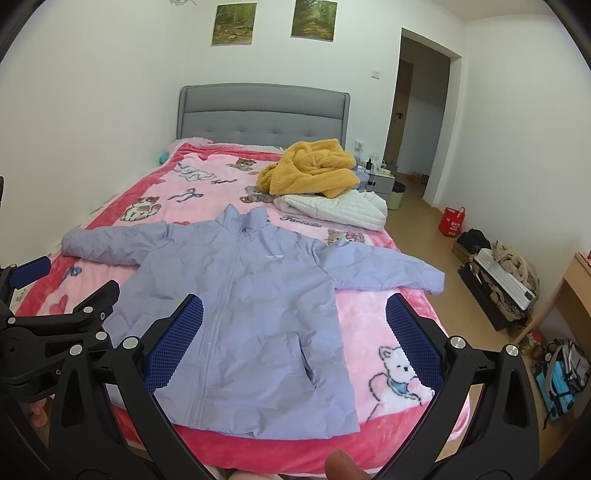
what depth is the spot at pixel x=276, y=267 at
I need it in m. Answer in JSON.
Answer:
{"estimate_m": 0.601}
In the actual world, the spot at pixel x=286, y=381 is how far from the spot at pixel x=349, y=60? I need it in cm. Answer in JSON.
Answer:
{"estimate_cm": 244.6}
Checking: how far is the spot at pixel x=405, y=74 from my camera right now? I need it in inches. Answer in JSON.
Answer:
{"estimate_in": 114.9}
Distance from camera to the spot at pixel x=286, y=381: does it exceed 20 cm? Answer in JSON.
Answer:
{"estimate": true}
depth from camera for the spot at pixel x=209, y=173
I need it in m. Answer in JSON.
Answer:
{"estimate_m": 1.298}
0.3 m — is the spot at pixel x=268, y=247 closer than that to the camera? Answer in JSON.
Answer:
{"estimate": false}
